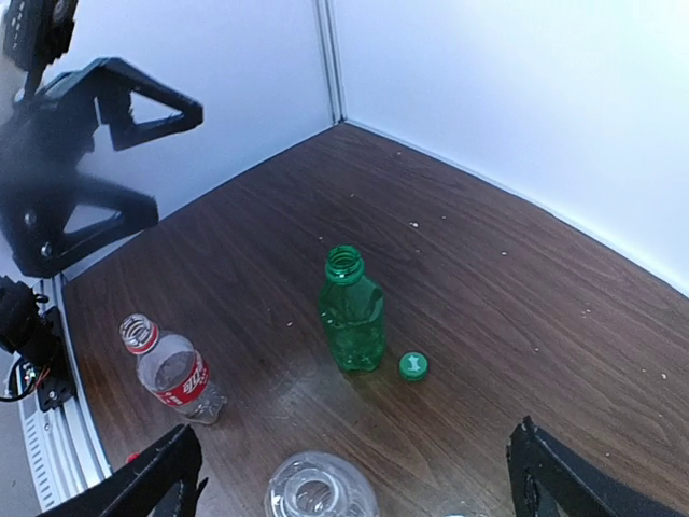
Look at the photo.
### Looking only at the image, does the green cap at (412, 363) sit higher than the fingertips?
Yes.

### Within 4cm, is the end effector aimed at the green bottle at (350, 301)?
no

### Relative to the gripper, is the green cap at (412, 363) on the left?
no

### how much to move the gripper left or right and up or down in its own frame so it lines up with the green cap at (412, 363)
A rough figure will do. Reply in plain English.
It's 6cm right and 17cm down.

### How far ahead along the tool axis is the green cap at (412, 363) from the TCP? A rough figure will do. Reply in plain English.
Approx. 23cm.

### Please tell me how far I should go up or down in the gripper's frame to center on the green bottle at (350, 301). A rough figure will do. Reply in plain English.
Shift 7cm down.

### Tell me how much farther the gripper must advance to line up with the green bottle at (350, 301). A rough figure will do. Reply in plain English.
20cm forward.

